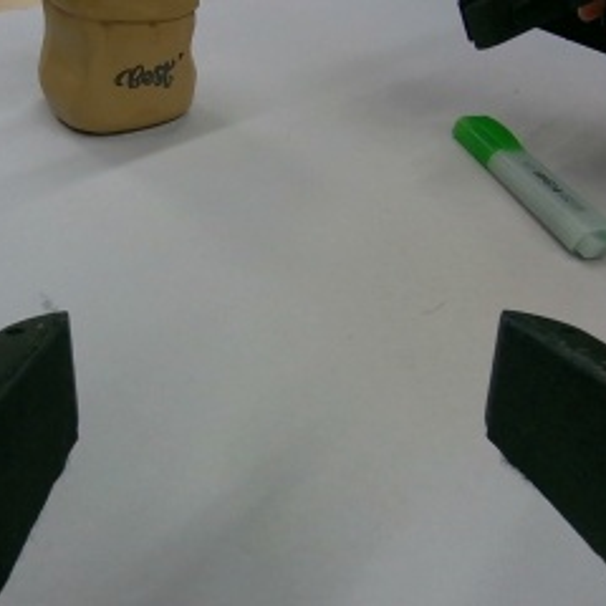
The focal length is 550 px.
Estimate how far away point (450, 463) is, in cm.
18.2
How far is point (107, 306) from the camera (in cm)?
21.1
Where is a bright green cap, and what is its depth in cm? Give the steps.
Pixel: (478, 132)
Endpoints: (470, 152), (499, 124)
Size in the image = √((499 - 470)² + (152 - 124)²) = 40 px
Real size ≈ 2.4 cm
Depth = focal length · real size / size in the image = 550 · 2.4 / 40 = 33.0 cm
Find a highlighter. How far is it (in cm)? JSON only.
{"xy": [584, 231], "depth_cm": 26.1}
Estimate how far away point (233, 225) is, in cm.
25.5
